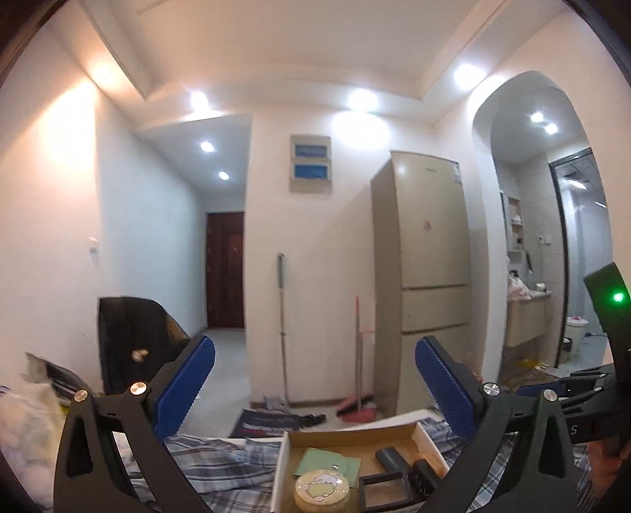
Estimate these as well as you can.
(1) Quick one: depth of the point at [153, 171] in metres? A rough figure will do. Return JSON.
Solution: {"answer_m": 2.2}
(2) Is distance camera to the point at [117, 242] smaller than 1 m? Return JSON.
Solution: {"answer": false}
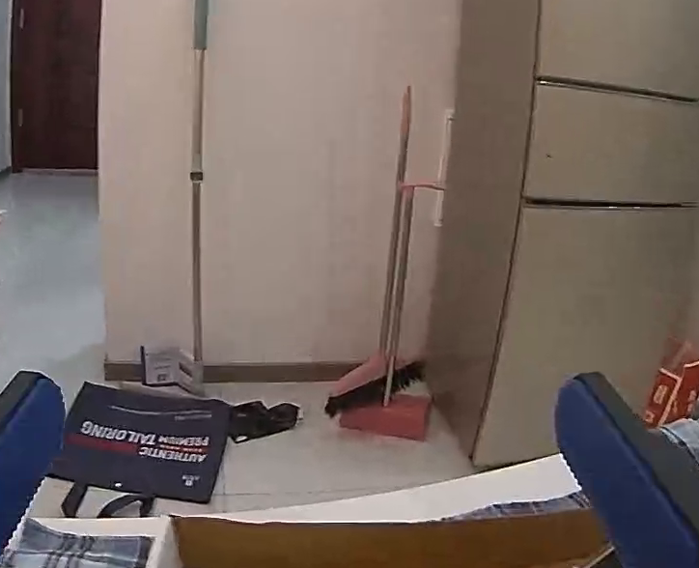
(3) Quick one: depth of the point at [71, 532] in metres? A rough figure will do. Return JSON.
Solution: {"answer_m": 0.3}
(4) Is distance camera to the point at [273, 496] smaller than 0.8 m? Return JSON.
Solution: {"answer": false}
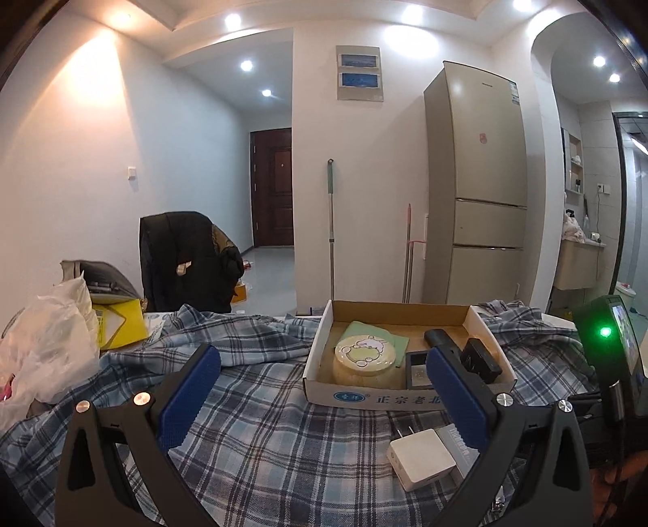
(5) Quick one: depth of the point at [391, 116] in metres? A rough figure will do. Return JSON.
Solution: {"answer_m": 1.4}
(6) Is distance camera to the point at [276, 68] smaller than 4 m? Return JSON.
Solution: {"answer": true}
